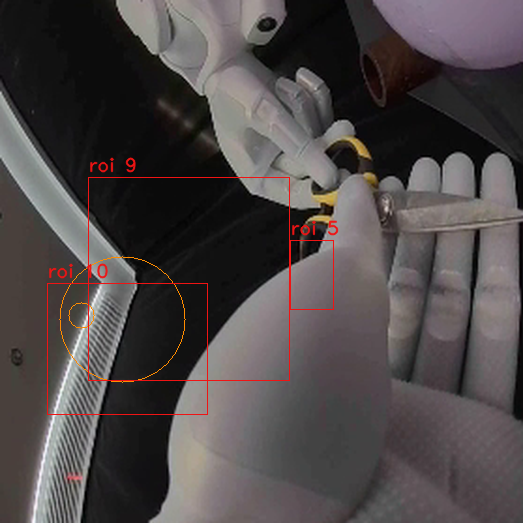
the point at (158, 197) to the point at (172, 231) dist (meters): 0.21
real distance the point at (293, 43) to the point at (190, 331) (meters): 1.12
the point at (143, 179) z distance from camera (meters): 1.40
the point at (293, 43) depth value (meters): 1.01
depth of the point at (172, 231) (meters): 1.61
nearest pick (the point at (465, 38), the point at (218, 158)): point at (465, 38)
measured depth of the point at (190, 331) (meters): 1.05
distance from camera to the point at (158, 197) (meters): 1.48
